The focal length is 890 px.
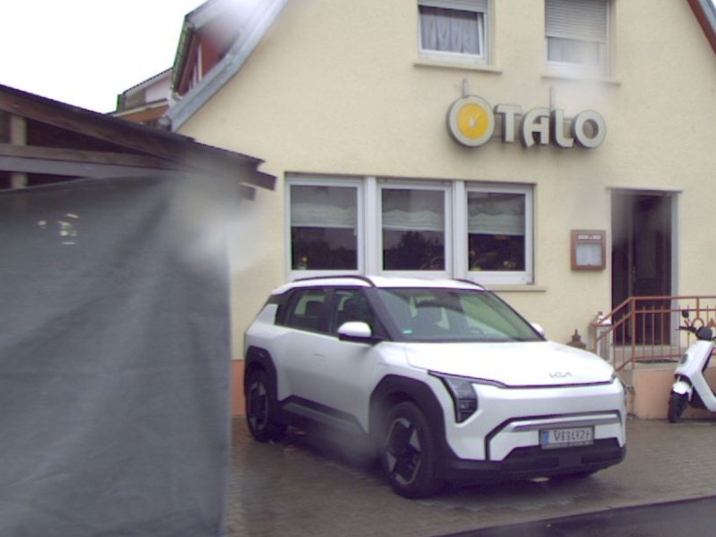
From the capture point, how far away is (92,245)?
4412mm

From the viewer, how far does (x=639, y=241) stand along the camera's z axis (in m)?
13.3

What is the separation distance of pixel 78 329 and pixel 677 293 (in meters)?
8.21

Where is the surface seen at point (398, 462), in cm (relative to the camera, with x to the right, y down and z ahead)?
(30, 138, 650)

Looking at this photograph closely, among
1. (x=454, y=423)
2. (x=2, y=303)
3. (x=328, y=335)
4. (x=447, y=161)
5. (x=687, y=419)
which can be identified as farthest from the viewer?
(x=447, y=161)

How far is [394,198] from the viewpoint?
11.5 metres

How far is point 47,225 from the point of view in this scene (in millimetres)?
4352

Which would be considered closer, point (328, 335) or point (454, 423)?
point (454, 423)

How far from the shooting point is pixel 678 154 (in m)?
12.1

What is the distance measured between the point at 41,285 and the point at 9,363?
37cm

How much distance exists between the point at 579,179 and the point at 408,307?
12.4 feet

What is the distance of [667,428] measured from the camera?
939 cm

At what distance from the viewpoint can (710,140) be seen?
40.4 ft

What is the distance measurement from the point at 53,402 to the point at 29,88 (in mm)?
1394

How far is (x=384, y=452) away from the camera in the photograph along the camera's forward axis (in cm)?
664

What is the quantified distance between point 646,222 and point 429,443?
8276mm

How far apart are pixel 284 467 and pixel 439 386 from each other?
6.03 ft

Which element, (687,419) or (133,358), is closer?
(133,358)

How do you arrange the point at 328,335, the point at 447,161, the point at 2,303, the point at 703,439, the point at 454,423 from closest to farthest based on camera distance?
1. the point at 2,303
2. the point at 454,423
3. the point at 328,335
4. the point at 703,439
5. the point at 447,161

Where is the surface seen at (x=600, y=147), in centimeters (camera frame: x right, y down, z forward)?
(329, -157, 1182)

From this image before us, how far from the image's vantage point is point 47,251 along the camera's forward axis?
434 centimetres

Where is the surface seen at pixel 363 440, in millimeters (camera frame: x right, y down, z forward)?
(53, 1310, 6986)
